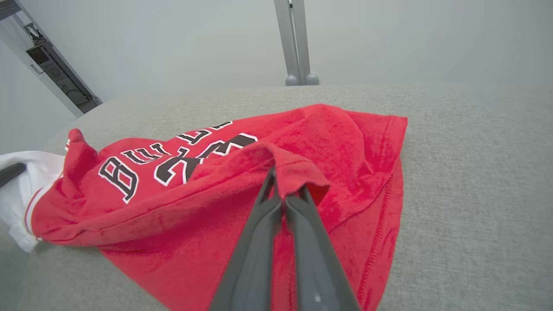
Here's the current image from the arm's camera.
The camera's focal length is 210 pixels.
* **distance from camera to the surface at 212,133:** 243 mm
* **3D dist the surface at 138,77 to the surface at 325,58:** 757 mm
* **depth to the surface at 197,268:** 155 mm
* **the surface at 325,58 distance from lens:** 614 mm
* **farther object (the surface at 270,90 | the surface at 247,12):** the surface at 247,12
